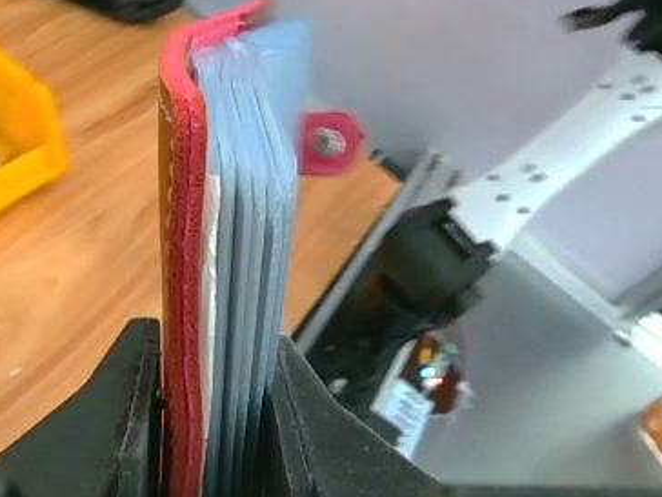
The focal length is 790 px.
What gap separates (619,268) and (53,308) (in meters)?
0.650

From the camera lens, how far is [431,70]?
90.5 cm

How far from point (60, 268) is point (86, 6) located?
0.336m

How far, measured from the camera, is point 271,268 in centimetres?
10.1

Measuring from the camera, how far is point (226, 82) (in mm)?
102

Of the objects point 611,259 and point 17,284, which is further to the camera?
point 611,259

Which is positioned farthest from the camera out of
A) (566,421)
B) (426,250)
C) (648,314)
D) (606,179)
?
(648,314)

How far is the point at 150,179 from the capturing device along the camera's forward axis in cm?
69.4

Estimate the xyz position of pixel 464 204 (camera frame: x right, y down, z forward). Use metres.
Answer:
(0.098, -0.033, 0.614)

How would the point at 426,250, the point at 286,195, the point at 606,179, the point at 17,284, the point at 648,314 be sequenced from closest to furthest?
the point at 286,195 < the point at 17,284 < the point at 426,250 < the point at 606,179 < the point at 648,314

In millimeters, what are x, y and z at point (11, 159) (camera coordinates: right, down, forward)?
(-257, -72, 605)

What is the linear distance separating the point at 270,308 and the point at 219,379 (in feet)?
0.038

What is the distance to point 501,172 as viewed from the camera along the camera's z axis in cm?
61.2

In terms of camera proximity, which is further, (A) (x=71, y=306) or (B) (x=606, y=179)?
(B) (x=606, y=179)

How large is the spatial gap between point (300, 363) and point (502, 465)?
2.087ft

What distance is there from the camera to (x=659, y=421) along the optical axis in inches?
32.42

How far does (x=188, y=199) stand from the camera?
0.092 meters

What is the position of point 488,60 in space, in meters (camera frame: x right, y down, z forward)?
(0.167, -0.203, 0.879)

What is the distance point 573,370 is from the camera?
85.5 cm

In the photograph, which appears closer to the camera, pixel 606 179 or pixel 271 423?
pixel 271 423

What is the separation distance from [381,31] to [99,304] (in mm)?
484

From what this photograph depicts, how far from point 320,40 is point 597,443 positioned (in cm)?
52.6

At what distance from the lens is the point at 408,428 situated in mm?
680
